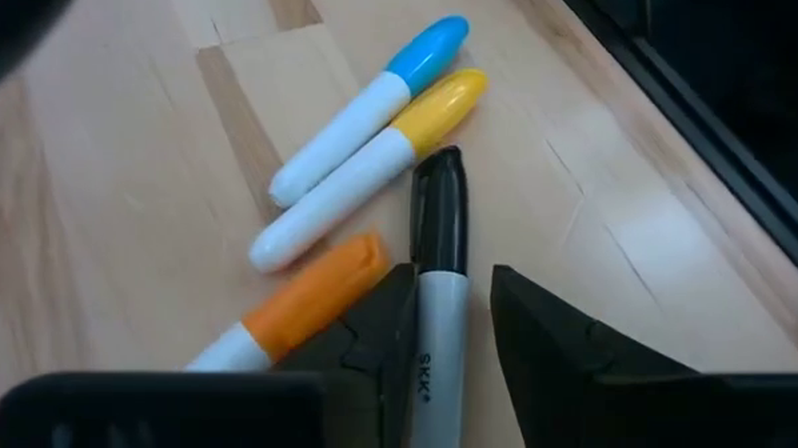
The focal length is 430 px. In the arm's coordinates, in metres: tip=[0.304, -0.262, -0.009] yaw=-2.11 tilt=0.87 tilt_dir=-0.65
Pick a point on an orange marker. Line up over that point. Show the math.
Orange marker: at (310, 302)
Going straight down, the gripper lands at: (455, 287)
Offset right in the picture ≈ -0.035 m
Offset up in the picture ≈ -0.008 m
Picture right, in the arm's axes = (cos(yaw), sin(yaw)) = (cos(-2.11), sin(-2.11)) = (-0.513, -0.858)
Picture up, in the arm's axes = (-sin(yaw), cos(yaw)) = (0.858, -0.513)
Move = offset right × picture right + offset up × picture up = -0.035 × (-0.513, -0.858) + (-0.008) × (0.858, -0.513) = (0.011, 0.034) m
Goal = tip + move = (0.304, -0.262) + (0.011, 0.034) = (0.315, -0.228) m
Distance to move = √(0.011² + 0.034²) = 0.036 m
Already lined up (within 0.02 m)? 0.036 ≥ 0.02, so no
